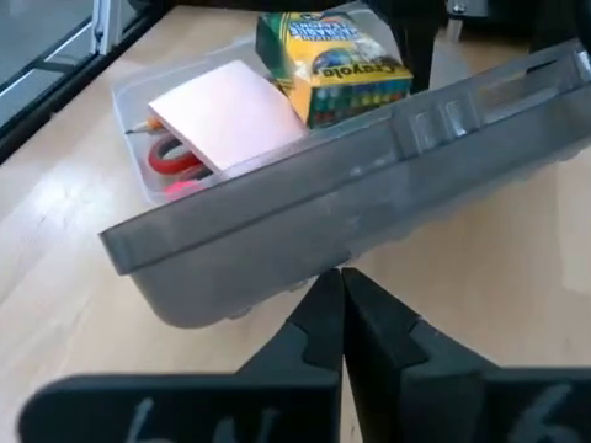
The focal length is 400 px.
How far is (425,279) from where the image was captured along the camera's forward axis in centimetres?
20.6

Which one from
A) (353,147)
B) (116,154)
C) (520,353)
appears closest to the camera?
(353,147)

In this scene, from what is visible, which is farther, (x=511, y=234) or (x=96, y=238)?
(x=96, y=238)

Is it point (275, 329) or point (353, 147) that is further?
point (275, 329)

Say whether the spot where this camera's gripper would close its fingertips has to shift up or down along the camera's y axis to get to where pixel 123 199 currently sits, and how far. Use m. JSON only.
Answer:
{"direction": "up", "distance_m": 0.033}

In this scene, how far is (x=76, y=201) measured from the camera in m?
0.271

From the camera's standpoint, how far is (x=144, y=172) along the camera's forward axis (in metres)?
0.279

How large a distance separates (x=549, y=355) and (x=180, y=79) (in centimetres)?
32.9

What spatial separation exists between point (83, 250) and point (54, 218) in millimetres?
39

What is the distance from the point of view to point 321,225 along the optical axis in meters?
0.101

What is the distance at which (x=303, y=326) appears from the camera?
0.070 metres

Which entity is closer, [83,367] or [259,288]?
[259,288]

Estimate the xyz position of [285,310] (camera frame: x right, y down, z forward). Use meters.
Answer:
(-0.005, 0.045, 0.203)

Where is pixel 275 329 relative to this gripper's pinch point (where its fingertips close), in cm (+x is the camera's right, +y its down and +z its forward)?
(-2.4, 3.5, 8.9)

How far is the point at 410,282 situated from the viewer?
0.676ft

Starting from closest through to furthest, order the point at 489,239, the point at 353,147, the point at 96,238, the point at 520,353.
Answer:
the point at 353,147 → the point at 520,353 → the point at 489,239 → the point at 96,238

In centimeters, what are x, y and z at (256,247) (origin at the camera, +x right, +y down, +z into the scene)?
(-0.9, 0.7, 9.9)

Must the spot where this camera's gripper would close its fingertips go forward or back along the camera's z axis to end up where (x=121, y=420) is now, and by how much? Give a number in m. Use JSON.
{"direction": "back", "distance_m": 0.073}

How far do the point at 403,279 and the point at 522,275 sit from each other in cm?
6.1

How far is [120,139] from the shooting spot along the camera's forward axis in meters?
0.306

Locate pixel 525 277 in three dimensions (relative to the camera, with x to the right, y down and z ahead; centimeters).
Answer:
(11.8, 2.9, 20.0)

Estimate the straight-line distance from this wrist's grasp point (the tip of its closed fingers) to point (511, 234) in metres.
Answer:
0.151

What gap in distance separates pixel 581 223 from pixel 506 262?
0.053 meters

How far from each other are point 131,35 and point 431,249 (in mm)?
360

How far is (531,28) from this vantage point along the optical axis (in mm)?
324

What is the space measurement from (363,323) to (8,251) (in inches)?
10.11

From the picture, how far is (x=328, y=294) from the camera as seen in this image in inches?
3.33
